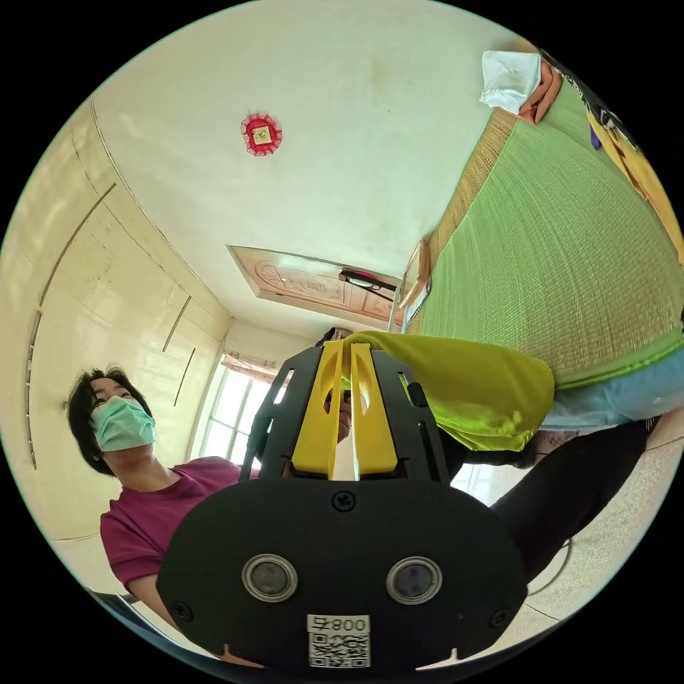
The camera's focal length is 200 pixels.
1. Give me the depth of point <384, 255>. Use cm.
135.7 centimetres
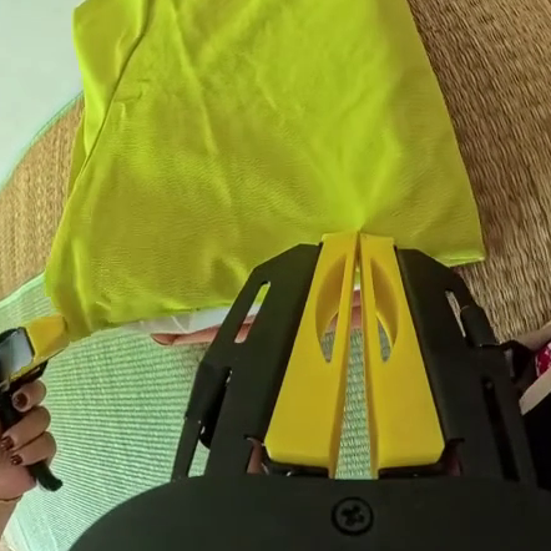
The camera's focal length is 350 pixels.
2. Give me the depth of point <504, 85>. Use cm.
17.7 centimetres
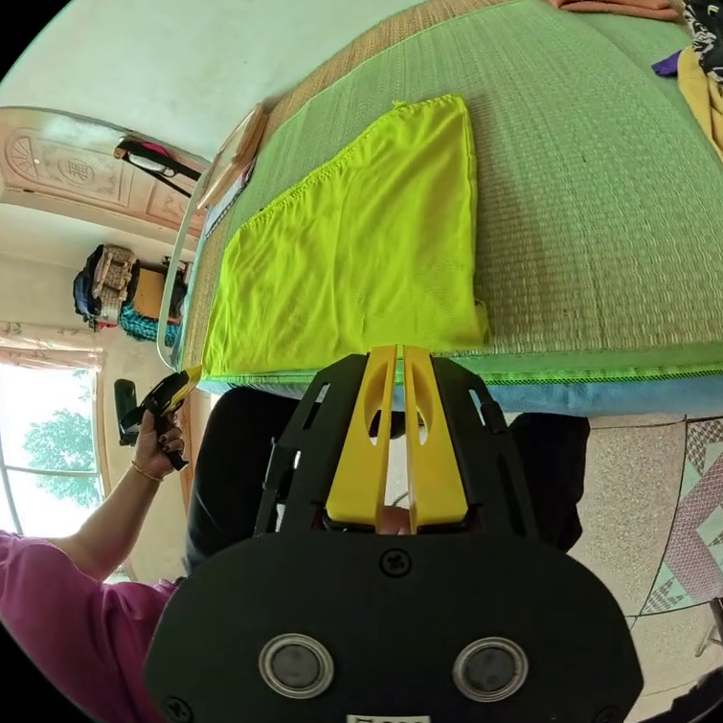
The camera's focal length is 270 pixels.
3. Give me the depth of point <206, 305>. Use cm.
73.3 centimetres
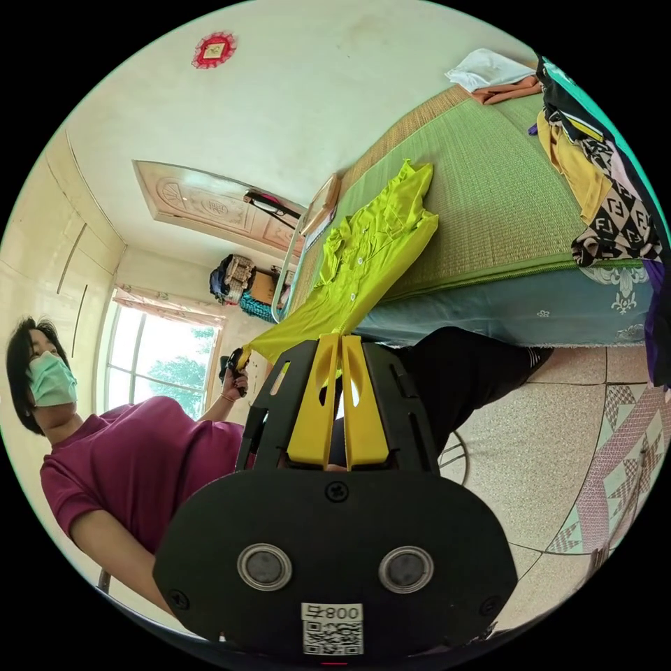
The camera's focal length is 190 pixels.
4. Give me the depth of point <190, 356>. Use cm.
265.5 centimetres
